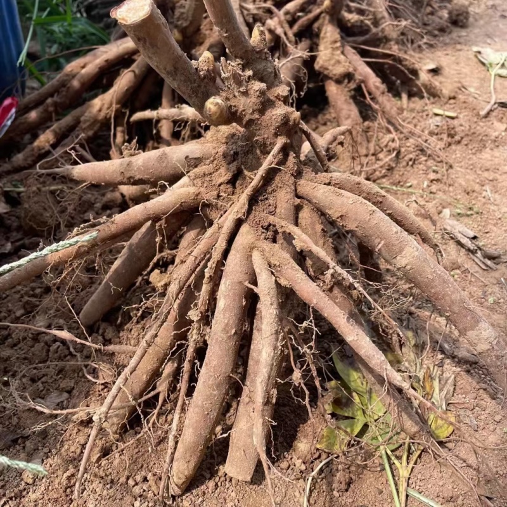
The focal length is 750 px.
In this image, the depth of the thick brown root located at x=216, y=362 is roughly 0.783m.
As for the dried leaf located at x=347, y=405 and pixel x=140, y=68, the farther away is pixel x=140, y=68.
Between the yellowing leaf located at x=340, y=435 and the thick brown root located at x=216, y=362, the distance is 0.161m.
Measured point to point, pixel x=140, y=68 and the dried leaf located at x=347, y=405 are 0.583m apart.
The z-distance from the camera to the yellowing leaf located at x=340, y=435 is 0.815m.
